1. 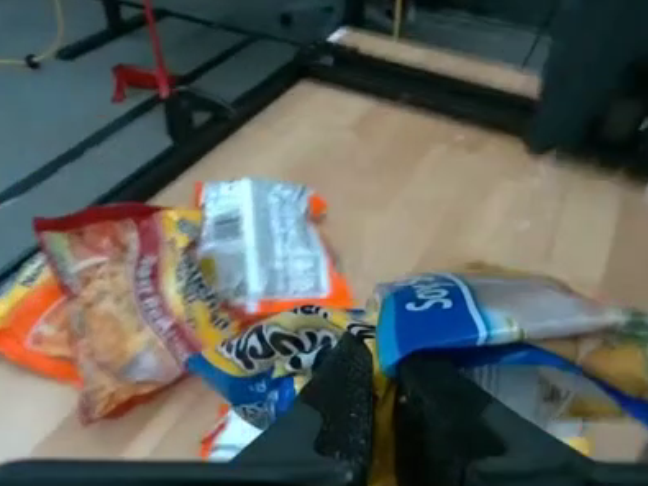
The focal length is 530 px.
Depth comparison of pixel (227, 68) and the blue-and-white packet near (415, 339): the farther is pixel (227, 68).
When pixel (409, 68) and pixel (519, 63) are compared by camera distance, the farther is pixel (519, 63).
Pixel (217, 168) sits 52.2 cm from the camera.
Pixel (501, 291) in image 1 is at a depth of 10.7 cm.
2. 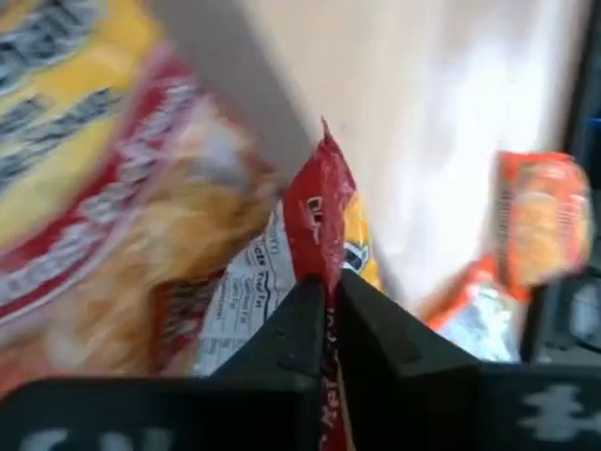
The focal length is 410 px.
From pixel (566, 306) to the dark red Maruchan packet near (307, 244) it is 324.7 cm.
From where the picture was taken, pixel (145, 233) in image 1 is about 35.2 cm away.
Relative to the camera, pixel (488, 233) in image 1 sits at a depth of 46.9 cm.
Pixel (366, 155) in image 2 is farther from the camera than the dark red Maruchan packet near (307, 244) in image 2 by 15.2 cm.
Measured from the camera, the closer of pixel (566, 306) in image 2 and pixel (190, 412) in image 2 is pixel (190, 412) in image 2.
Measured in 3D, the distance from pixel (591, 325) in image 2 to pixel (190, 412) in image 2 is 343.1 cm.
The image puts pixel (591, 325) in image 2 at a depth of 277.9 cm.
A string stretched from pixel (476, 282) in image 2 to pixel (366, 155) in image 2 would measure 17.6 cm.
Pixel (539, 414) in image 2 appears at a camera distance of 3.7 cm.
